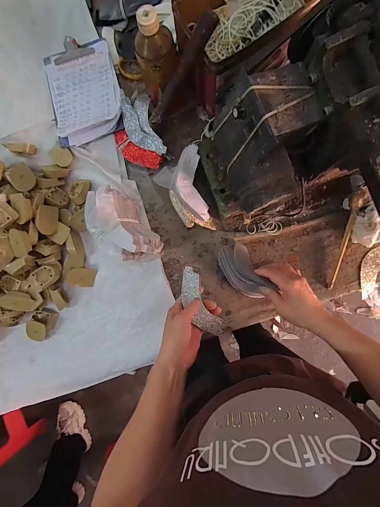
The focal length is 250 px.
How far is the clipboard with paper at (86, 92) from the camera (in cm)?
52.6
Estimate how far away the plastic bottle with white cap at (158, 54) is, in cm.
43.9
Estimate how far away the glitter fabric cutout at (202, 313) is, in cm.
43.0
